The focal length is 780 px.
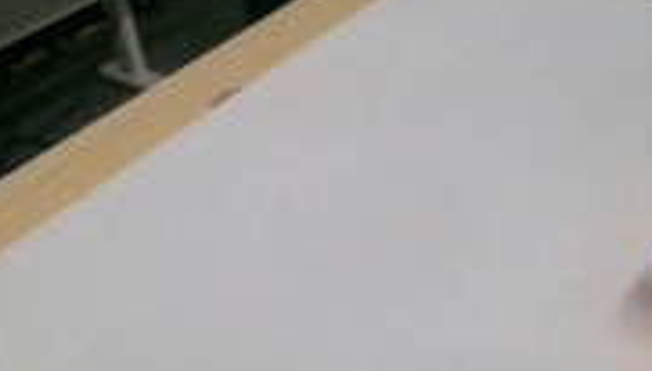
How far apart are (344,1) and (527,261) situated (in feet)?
1.217

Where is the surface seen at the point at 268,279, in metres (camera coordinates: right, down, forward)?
(-0.029, 0.046, 0.384)

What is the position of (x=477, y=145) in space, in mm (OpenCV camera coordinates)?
(86, -23, 455)

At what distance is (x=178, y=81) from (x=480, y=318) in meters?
0.342

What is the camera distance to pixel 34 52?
222.6 centimetres

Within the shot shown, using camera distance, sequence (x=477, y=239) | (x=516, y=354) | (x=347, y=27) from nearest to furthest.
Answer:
1. (x=516, y=354)
2. (x=477, y=239)
3. (x=347, y=27)

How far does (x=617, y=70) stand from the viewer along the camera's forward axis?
500 mm

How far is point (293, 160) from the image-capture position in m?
0.463

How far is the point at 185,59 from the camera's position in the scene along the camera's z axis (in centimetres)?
216.5

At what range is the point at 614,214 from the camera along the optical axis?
0.395m

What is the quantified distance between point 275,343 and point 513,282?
113 millimetres

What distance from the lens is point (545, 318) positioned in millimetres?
344

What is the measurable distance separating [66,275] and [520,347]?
0.229m

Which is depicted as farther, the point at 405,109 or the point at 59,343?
the point at 405,109

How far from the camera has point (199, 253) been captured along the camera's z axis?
405 mm

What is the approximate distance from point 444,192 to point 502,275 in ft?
0.225

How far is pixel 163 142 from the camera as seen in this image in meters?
0.533

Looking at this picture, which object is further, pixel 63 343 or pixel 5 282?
pixel 5 282

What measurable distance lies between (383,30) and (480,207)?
0.719ft

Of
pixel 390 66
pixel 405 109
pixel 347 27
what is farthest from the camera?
pixel 347 27

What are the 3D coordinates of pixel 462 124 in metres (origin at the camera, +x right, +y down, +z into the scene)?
(0.081, -0.037, 0.473)

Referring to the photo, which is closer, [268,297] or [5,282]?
[268,297]

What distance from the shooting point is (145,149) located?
52.7 centimetres
